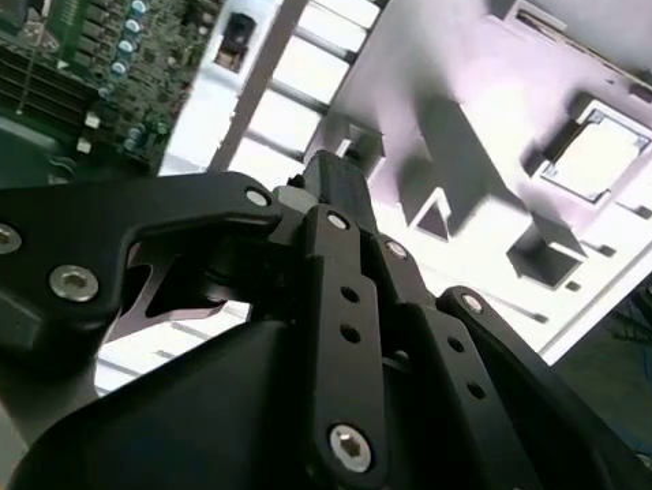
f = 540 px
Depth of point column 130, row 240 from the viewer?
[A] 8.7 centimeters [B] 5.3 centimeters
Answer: A
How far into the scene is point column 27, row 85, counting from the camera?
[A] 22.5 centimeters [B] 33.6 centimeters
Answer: B
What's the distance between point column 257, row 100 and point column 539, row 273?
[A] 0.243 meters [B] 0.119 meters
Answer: A
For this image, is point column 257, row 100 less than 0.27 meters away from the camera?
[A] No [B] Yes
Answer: A
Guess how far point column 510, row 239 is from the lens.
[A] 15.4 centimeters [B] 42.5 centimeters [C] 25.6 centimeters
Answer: C
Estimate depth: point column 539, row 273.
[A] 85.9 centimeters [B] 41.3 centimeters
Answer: B
